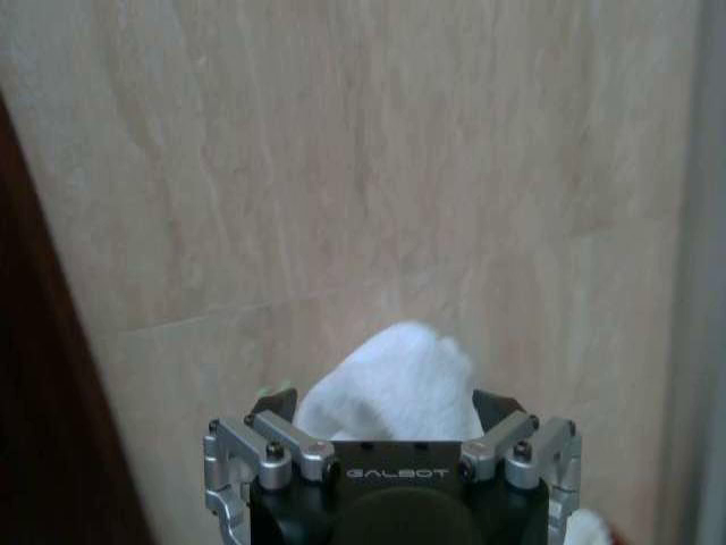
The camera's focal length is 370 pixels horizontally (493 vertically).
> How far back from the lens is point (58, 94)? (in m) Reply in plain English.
0.266 meters.
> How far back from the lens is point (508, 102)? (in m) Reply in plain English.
0.268 meters.
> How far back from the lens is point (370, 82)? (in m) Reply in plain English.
0.265 meters.
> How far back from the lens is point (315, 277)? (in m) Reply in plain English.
0.300 meters.
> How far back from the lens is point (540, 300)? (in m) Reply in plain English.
0.304 meters.
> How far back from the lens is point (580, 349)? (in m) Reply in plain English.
0.313 meters.
